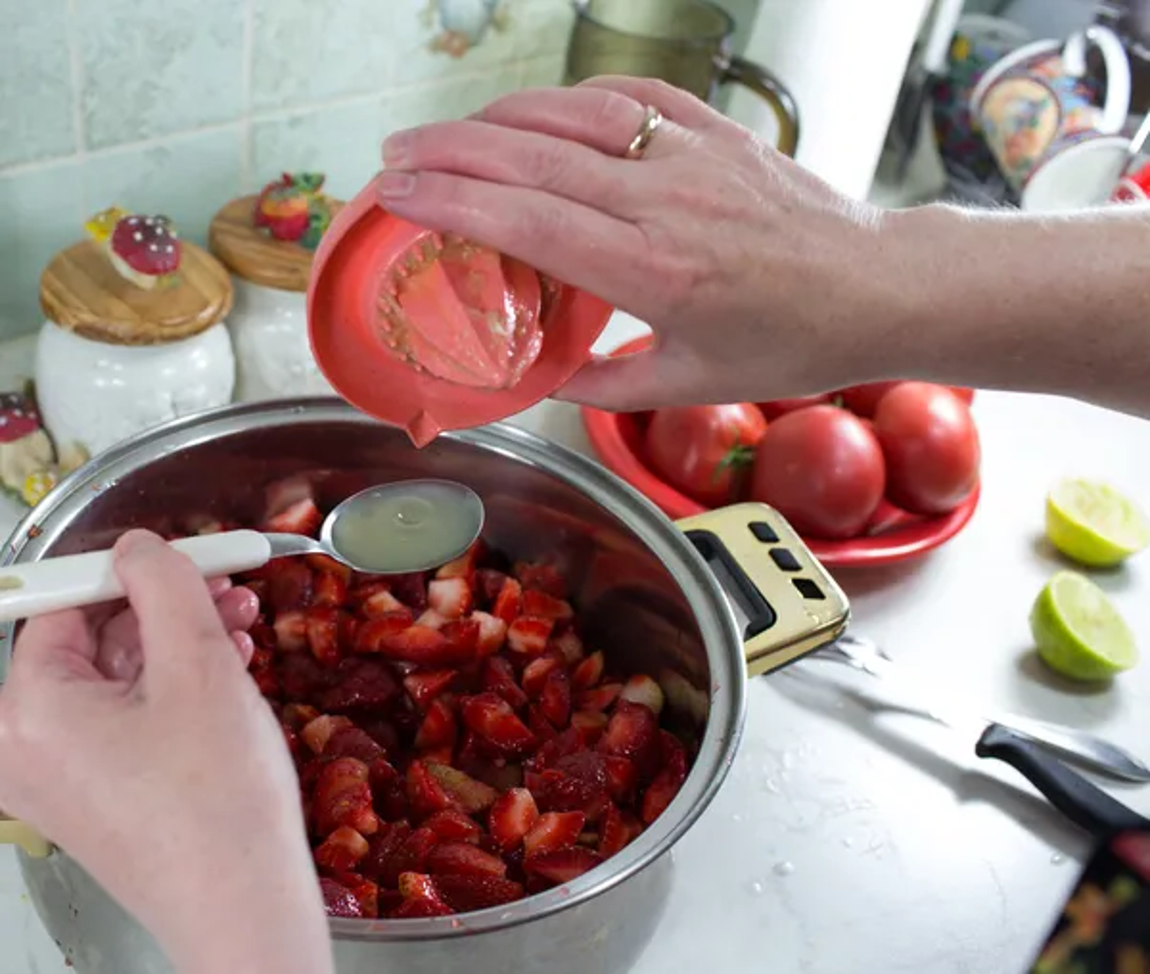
The depth of the red plate @ (677, 505) is 100.6 centimetres.
A string stretched from the wooden lid @ (129, 303) to the red plate @ (677, 505) would measure 30.8 centimetres.
Between point (535, 614) and point (413, 654), the distance is 6.9 centimetres.
Point (552, 813) has a depth from the camera of 80.3 centimetres.
Between point (552, 813) and point (598, 518), the distance is 15.0 centimetres.
Relative to the camera, the wooden lid @ (129, 303) sits at a depth of 90.5 centimetres.
